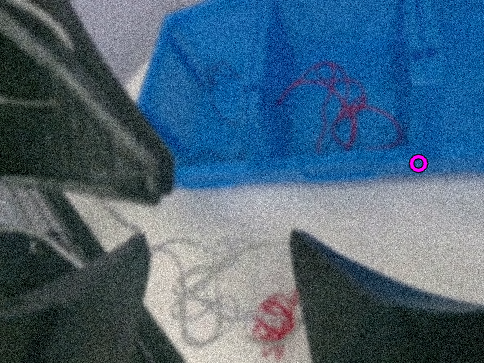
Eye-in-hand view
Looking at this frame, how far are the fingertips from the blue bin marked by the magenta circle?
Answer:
approx. 231 millimetres
